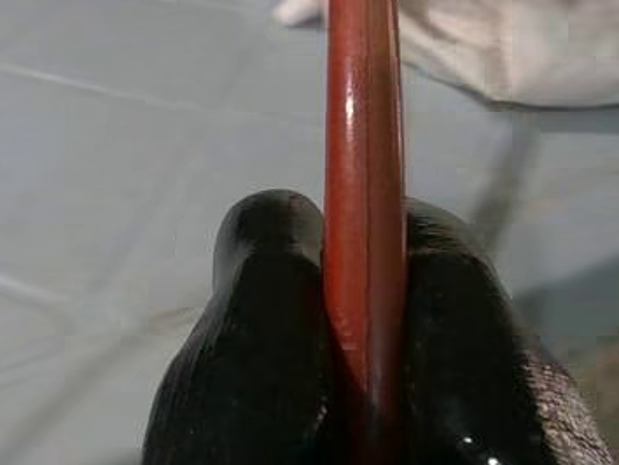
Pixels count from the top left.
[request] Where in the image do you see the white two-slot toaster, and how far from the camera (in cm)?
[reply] The camera can't see the white two-slot toaster from here.
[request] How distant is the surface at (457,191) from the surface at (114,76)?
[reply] ~15.8 cm
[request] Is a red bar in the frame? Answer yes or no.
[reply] yes
